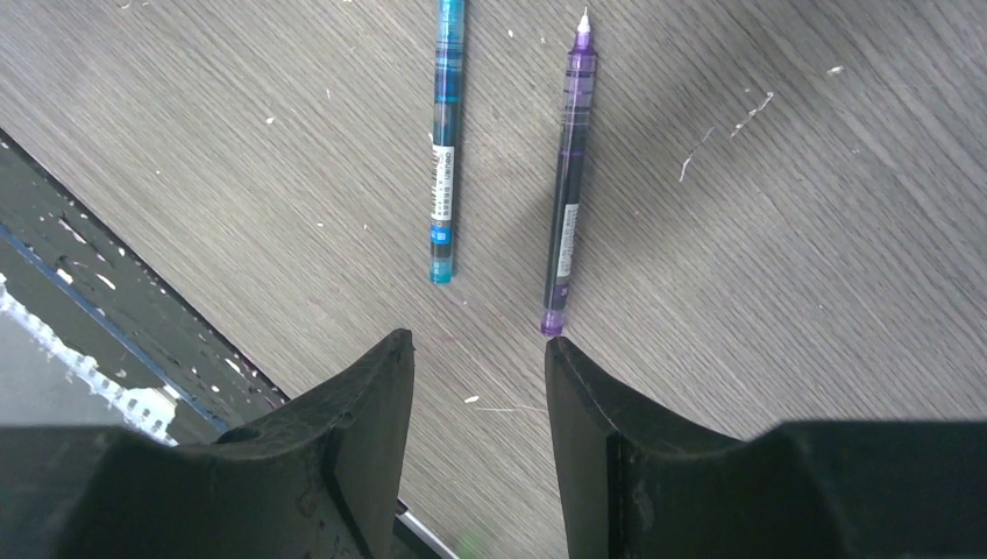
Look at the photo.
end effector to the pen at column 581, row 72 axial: 7.8 cm
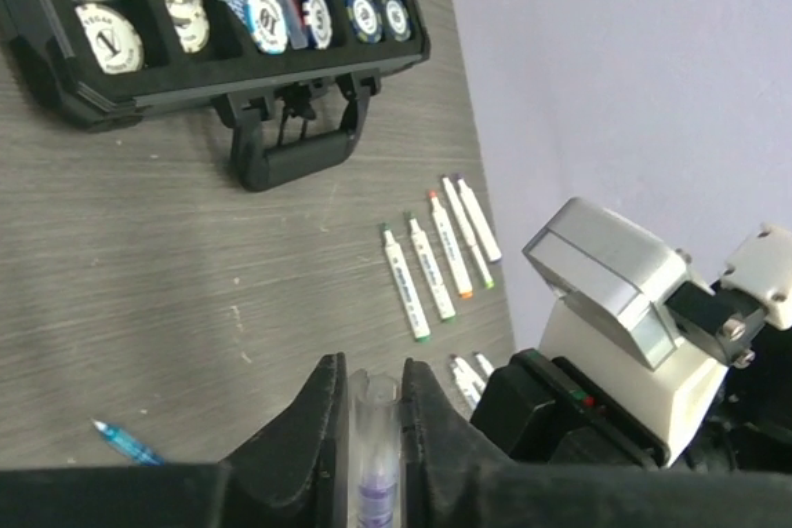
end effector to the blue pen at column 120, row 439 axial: 6.4 cm
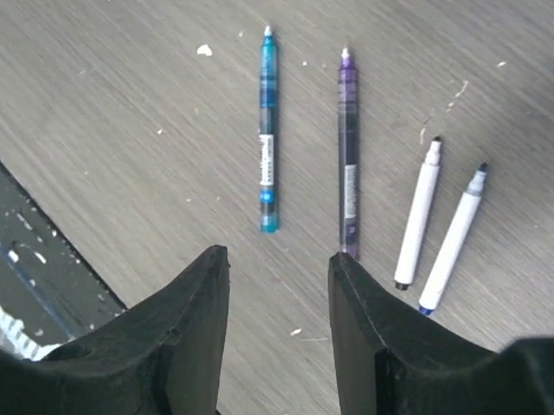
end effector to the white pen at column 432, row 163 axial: 9.9 cm
